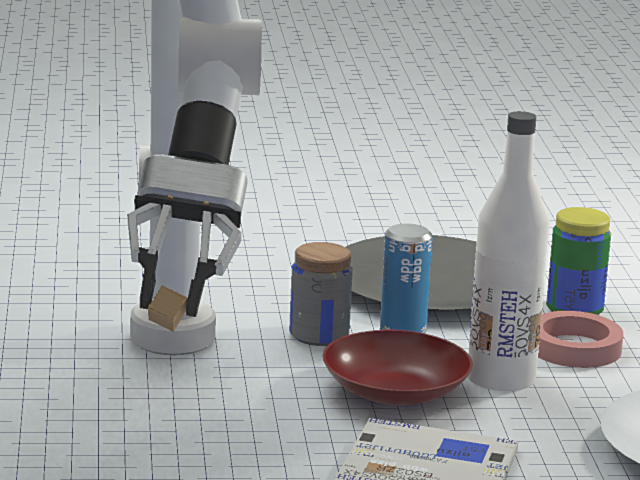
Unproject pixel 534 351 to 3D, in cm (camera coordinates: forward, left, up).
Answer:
(225.3, -23.3, -12.1)

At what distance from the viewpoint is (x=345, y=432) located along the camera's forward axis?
7.020ft

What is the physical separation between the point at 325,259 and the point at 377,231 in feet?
1.303

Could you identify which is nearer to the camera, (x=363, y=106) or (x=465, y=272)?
(x=465, y=272)

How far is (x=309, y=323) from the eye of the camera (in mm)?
2331

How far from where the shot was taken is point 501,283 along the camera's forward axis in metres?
2.209

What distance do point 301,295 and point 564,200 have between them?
2.105 feet

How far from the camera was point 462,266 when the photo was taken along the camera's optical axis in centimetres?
258.1

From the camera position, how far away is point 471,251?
2.602 metres

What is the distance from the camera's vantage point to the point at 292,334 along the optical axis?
2353 millimetres

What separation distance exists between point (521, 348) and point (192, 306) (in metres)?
0.489

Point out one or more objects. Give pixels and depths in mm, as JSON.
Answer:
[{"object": "bowl", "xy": [397, 365], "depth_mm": 2286}, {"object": "jar", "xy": [320, 293], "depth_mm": 2316}]

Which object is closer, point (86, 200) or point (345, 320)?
point (345, 320)

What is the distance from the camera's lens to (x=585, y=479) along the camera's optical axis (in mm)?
2063

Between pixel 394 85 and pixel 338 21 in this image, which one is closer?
pixel 394 85

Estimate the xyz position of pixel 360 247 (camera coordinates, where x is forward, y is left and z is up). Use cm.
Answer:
(258.9, -5.1, -0.9)

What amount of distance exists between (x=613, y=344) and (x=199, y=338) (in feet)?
1.519

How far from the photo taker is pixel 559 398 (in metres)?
2.240
